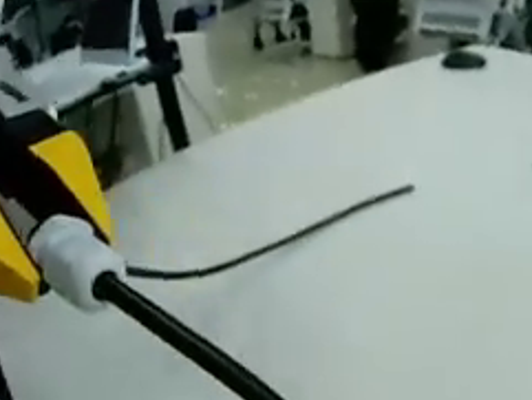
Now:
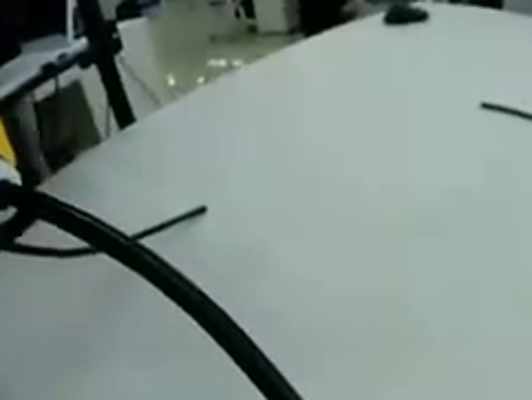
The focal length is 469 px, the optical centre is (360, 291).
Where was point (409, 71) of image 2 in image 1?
[465, 121]
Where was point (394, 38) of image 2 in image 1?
[451, 84]
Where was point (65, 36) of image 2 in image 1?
[126, 53]
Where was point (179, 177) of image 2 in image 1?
[236, 213]
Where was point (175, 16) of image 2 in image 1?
[231, 31]
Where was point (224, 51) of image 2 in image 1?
[278, 71]
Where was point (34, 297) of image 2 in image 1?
[81, 315]
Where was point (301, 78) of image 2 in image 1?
[358, 118]
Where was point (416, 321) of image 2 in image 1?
[457, 386]
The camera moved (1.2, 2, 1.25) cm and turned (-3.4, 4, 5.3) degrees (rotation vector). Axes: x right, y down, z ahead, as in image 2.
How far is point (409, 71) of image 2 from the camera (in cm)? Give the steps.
Match in image 1: (465, 121)
Lens distortion: too large to triangulate
Depth ~ 62.5 cm
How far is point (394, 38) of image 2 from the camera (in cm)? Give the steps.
Match in image 1: (451, 84)
Lens distortion: too large to triangulate
Depth ~ 77.5 cm
